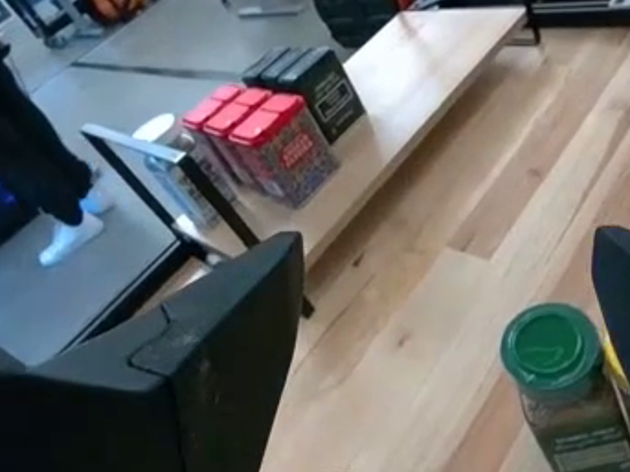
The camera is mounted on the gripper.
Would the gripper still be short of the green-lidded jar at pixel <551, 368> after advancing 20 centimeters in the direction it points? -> Nope.
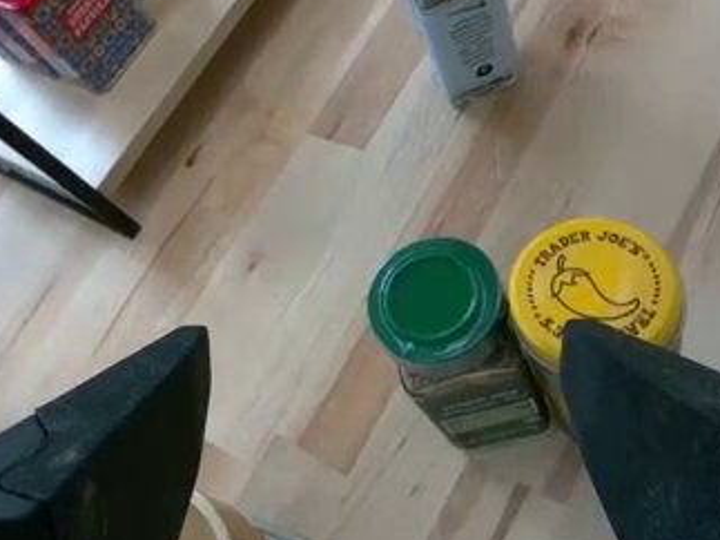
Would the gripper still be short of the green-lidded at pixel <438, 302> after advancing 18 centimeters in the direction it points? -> Nope.
